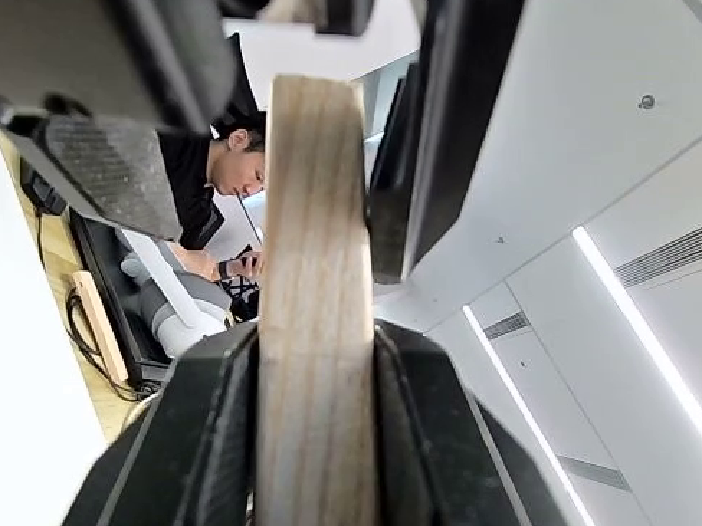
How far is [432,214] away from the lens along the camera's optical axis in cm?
9.4

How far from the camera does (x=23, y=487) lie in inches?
10.09

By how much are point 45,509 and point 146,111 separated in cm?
32.9

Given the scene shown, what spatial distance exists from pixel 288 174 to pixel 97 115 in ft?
0.148

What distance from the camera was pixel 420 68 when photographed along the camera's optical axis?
0.076 meters

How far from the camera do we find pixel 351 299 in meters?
0.089

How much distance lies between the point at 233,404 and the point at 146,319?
0.558 metres

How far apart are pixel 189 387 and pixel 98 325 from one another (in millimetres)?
475

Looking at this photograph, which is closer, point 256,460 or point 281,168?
point 256,460

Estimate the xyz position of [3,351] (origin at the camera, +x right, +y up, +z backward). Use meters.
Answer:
(-0.262, -0.066, -0.304)

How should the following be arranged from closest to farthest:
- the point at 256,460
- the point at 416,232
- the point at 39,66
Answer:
1. the point at 39,66
2. the point at 256,460
3. the point at 416,232

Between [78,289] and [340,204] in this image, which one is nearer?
[340,204]

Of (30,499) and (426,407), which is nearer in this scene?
(426,407)

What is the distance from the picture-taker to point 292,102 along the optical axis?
0.353ft

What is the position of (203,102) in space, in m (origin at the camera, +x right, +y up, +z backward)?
(-0.021, 0.023, -0.064)

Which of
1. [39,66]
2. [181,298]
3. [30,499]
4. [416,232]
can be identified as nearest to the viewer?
[39,66]

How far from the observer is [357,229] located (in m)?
0.096

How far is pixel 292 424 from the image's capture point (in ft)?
0.256

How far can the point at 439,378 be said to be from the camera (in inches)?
2.83

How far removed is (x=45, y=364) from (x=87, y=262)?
0.230m

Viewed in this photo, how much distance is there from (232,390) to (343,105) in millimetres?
73

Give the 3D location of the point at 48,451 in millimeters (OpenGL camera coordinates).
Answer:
(-224, -140, -295)

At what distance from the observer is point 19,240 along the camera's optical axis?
0.400 m
